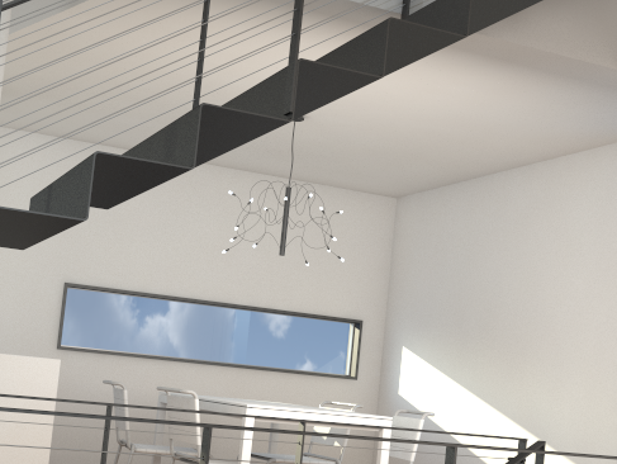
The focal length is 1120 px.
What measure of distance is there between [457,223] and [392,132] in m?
1.26

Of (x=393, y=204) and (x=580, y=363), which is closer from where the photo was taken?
(x=580, y=363)

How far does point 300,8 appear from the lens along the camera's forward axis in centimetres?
295

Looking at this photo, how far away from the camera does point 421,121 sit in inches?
222

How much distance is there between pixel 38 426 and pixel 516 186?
9.89 feet

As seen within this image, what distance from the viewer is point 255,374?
7.32m

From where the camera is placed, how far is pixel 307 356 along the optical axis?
7566 millimetres

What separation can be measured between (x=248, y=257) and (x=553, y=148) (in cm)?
230

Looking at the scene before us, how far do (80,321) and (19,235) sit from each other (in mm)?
3966

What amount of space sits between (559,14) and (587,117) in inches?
37.3

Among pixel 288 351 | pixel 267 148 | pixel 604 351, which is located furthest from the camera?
pixel 288 351

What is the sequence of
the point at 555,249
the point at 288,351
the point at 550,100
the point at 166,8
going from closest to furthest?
the point at 166,8 < the point at 550,100 < the point at 555,249 < the point at 288,351

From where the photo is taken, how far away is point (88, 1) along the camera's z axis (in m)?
4.38

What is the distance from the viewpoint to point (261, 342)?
7.45m

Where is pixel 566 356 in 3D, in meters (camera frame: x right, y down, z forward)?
(1.34, 0.65, 5.74)

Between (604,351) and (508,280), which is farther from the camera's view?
(508,280)

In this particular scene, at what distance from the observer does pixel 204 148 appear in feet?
11.0

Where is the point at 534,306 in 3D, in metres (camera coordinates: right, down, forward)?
(1.23, 0.41, 6.09)

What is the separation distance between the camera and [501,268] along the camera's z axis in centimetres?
646

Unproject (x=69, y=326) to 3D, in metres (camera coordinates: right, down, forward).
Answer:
(-1.48, 0.59, 6.97)

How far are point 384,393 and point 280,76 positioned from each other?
15.8ft

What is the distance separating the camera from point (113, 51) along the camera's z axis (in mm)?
4997
